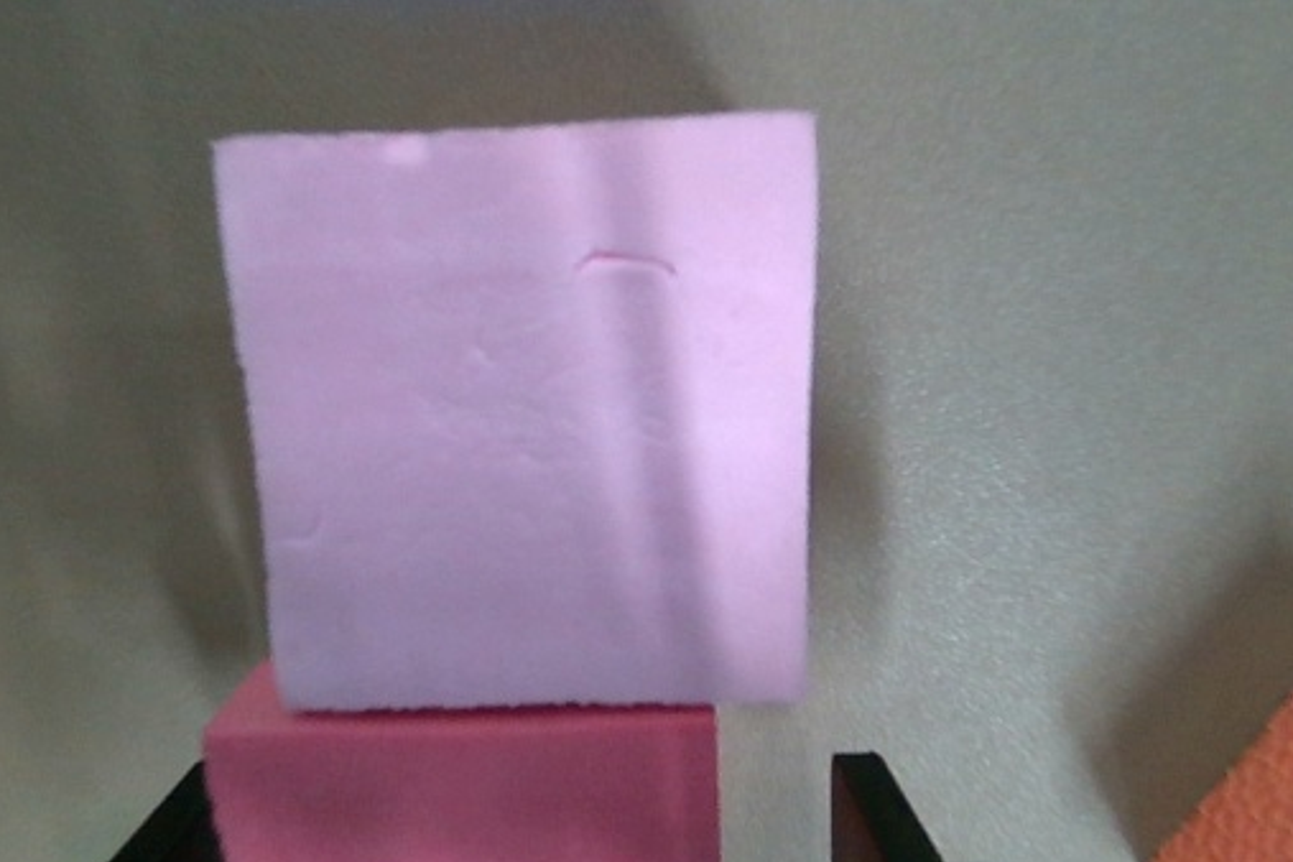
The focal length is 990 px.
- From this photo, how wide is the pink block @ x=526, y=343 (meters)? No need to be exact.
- About 0.06 m.
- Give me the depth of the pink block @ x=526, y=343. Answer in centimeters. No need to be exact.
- I'd say 10 cm.
